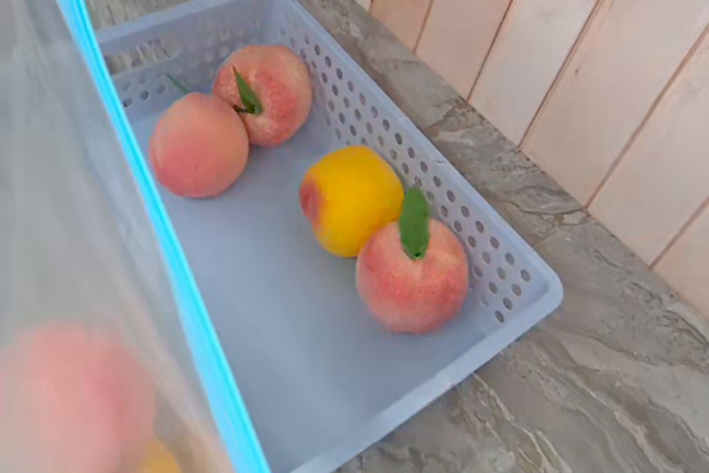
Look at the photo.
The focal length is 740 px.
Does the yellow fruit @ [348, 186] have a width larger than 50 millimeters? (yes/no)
yes

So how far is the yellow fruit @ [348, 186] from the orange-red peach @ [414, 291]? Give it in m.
about 0.087 meters

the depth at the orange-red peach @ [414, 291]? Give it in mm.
about 489 millimeters

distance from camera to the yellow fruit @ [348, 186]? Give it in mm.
about 524 millimeters

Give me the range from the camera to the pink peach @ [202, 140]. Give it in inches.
about 21.0 inches

